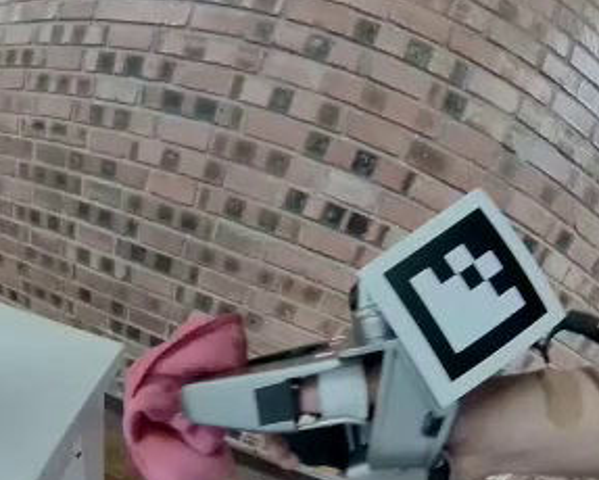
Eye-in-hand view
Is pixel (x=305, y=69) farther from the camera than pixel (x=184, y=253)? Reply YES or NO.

NO.

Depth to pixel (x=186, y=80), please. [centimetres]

68.2 centimetres.

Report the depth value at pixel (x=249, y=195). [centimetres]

73.8 centimetres.

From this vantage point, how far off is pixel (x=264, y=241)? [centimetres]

76.1 centimetres.

